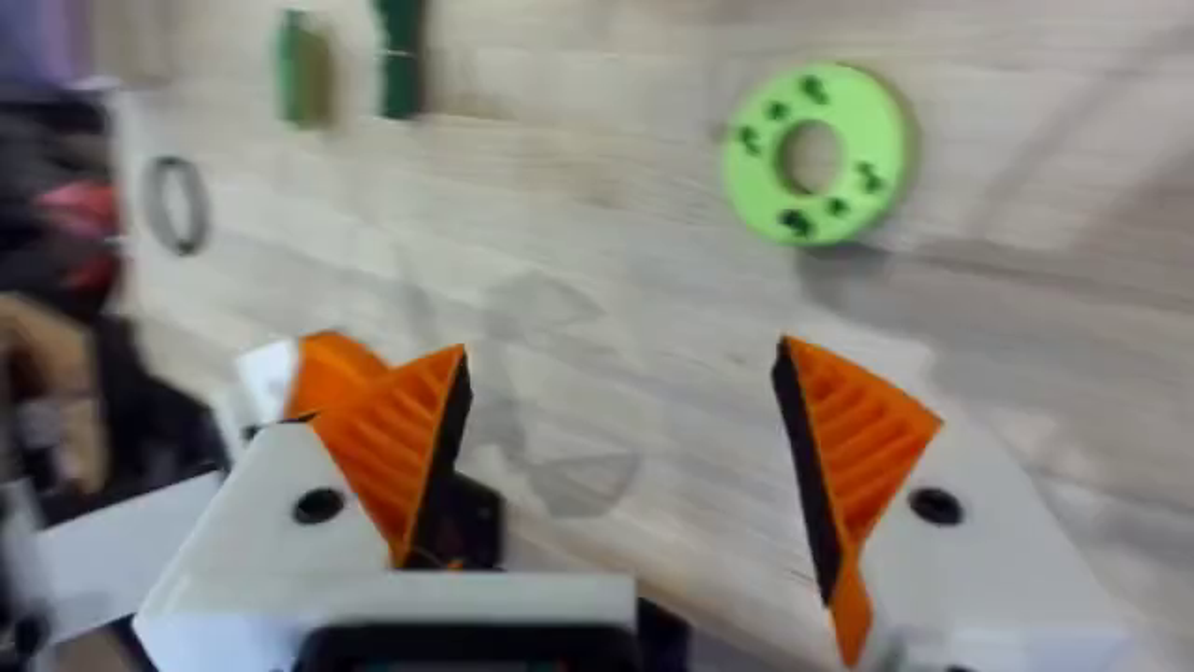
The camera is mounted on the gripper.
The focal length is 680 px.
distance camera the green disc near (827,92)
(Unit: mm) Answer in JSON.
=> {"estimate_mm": 325}
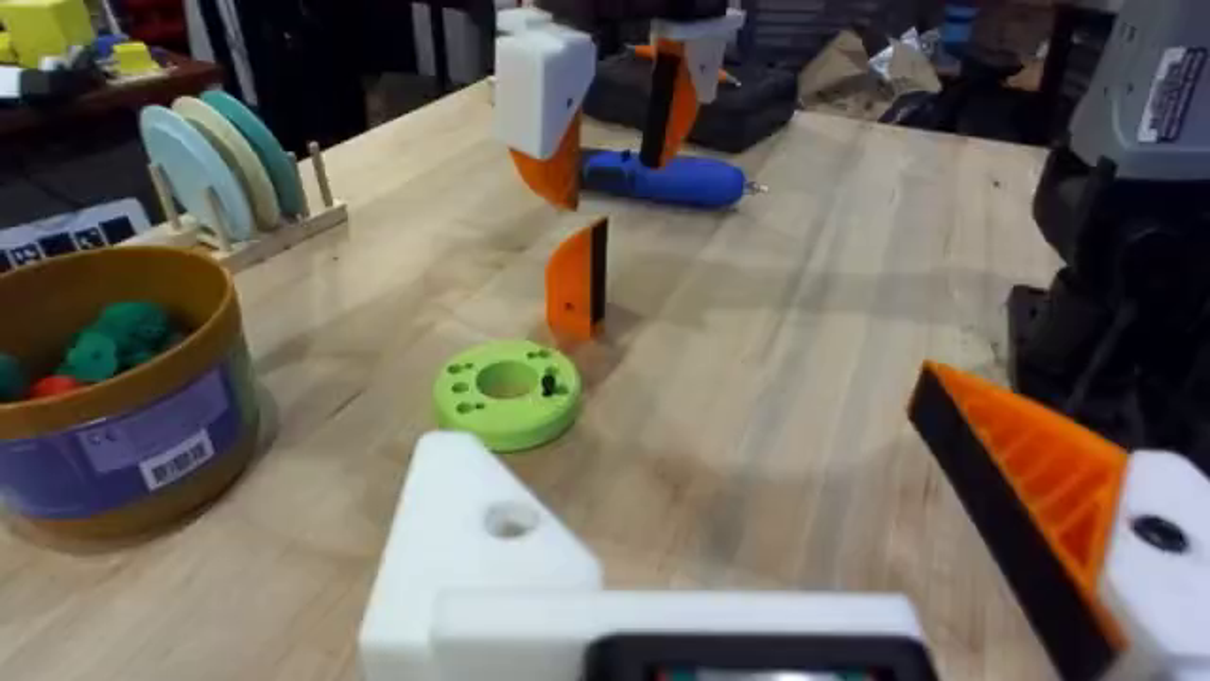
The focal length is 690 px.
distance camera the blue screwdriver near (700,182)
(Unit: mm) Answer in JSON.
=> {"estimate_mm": 644}
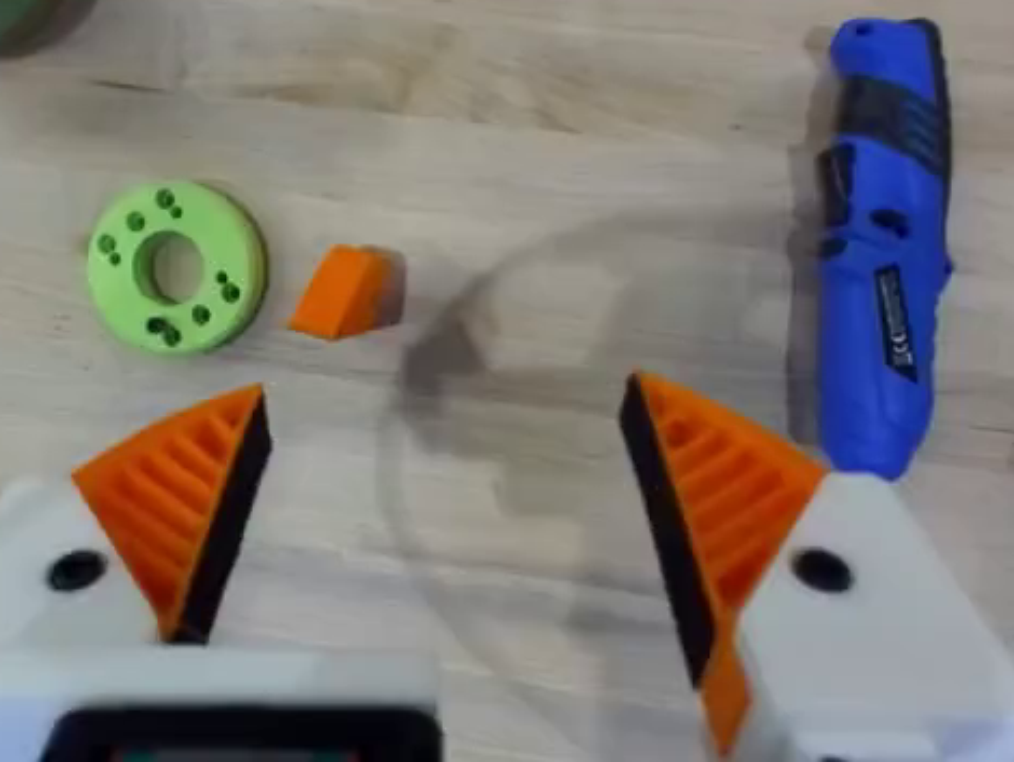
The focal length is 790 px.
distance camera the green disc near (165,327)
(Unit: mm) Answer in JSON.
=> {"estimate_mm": 406}
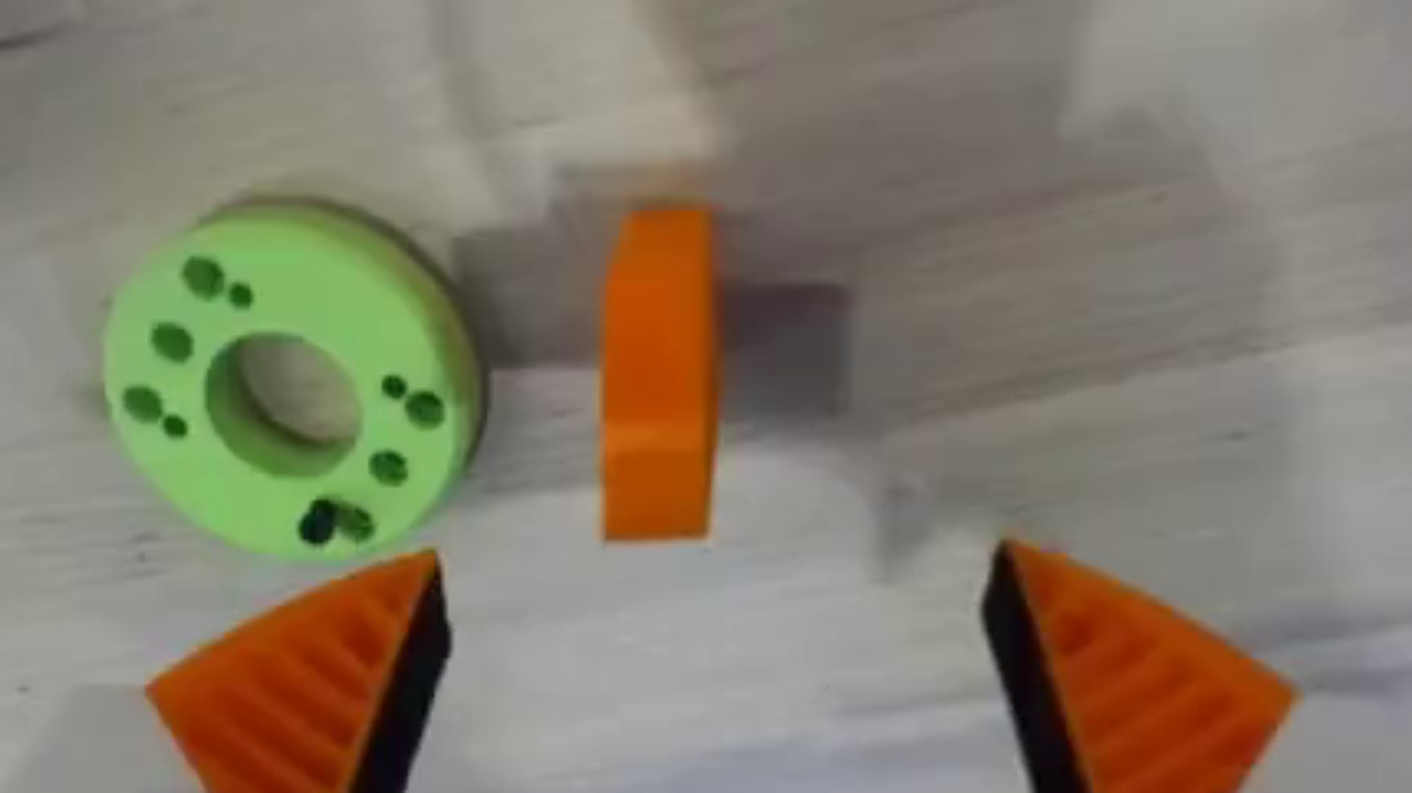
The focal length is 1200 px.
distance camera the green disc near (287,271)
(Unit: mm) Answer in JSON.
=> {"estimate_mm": 276}
